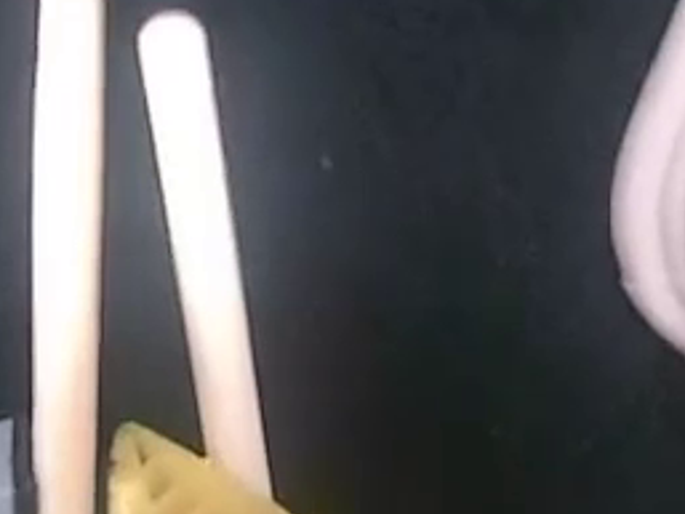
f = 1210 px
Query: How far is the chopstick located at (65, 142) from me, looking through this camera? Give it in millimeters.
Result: 98 mm.
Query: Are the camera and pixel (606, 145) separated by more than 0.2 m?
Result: No.
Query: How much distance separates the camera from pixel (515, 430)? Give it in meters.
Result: 0.114 m.
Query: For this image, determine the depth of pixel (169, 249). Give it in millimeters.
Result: 103 mm.
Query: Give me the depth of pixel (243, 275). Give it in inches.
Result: 4.1 in.
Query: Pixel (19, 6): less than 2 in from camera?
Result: No.
